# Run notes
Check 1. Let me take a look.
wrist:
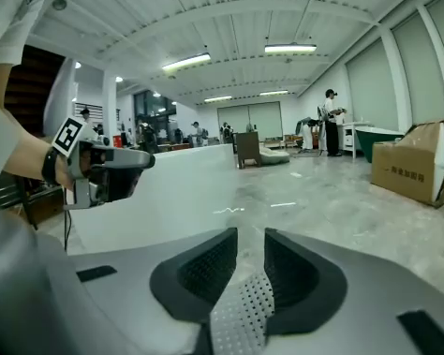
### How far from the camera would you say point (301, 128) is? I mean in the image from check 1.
~4.00 meters

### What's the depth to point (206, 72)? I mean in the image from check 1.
~3.77 meters

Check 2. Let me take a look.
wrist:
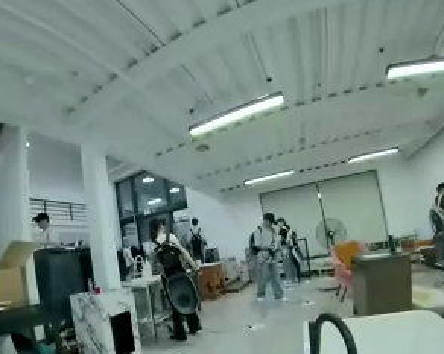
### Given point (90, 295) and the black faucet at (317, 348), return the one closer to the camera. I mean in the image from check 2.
the black faucet at (317, 348)

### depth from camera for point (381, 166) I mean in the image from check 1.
~0.85 meters

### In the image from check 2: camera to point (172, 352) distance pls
~1.95 meters

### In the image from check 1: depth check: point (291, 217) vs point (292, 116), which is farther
point (292, 116)

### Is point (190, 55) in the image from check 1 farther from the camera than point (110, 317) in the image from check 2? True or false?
true

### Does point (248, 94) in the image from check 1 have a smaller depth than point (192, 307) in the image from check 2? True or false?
false

